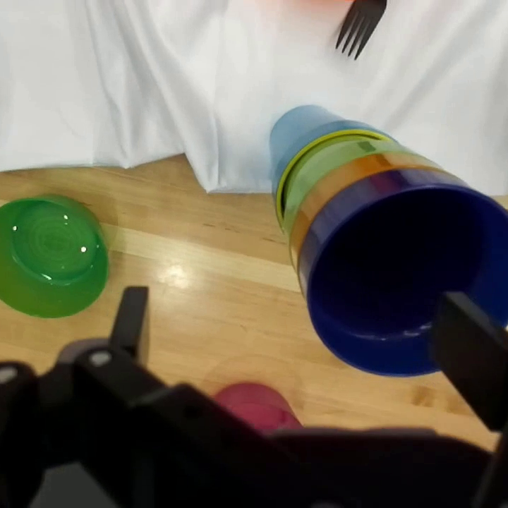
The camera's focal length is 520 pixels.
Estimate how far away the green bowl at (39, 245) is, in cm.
49.4
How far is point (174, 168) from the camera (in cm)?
47.2
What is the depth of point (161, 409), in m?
0.089
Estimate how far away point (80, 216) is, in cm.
46.0
